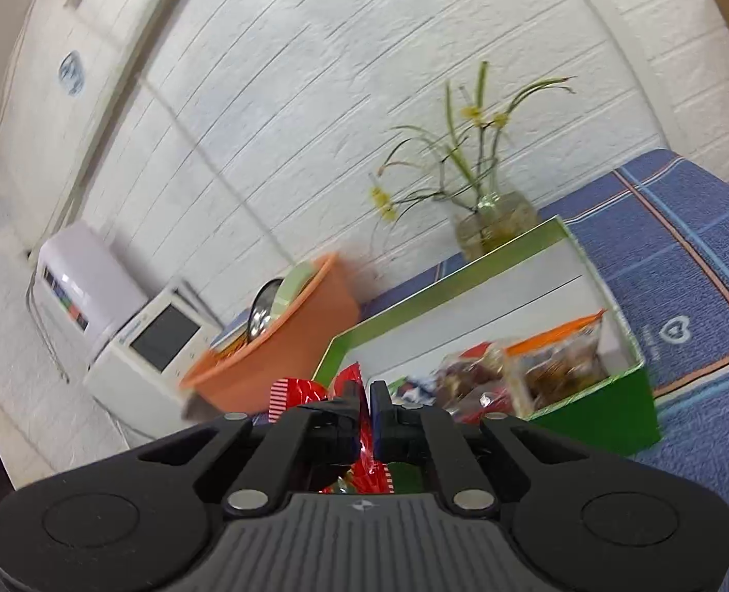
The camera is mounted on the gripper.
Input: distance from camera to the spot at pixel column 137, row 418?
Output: approx. 0.835 meters
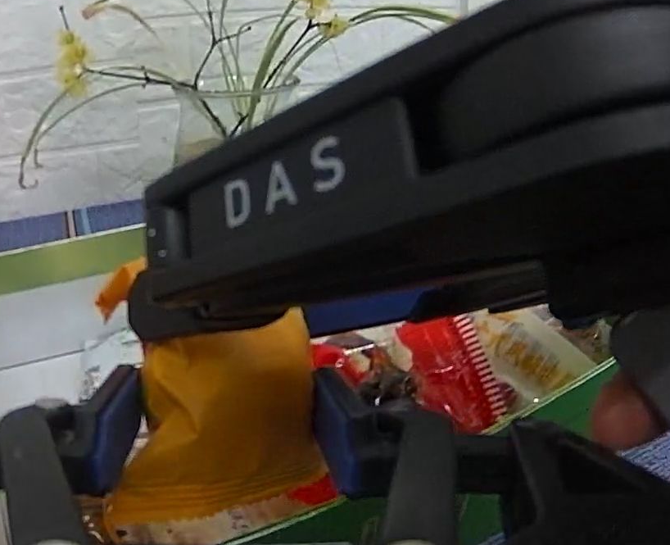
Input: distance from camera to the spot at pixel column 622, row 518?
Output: approx. 0.067 meters
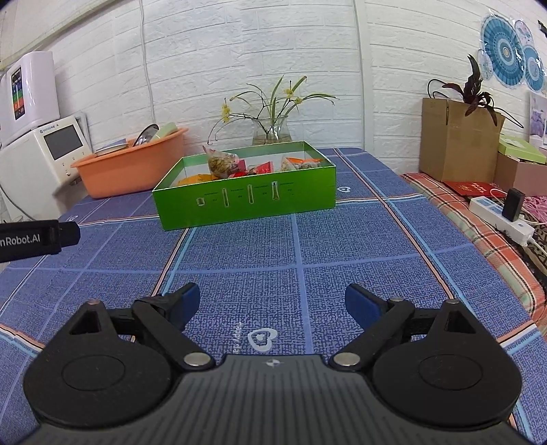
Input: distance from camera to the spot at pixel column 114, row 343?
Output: approx. 0.054 meters
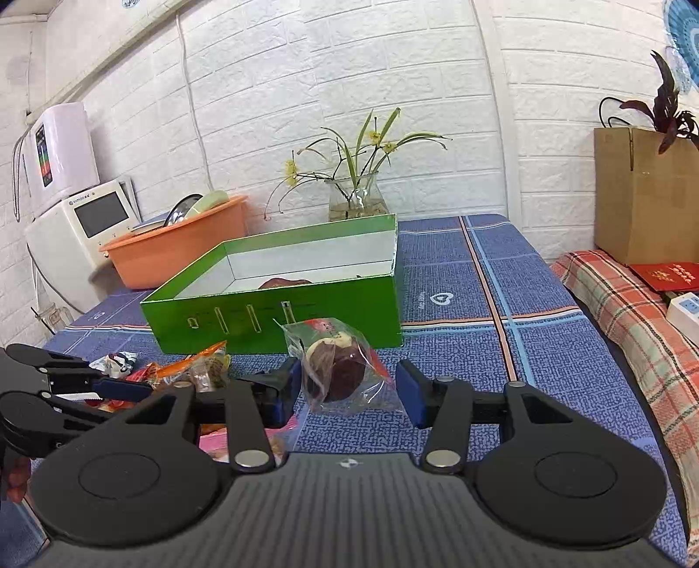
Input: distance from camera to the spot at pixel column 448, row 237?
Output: approx. 0.527 meters
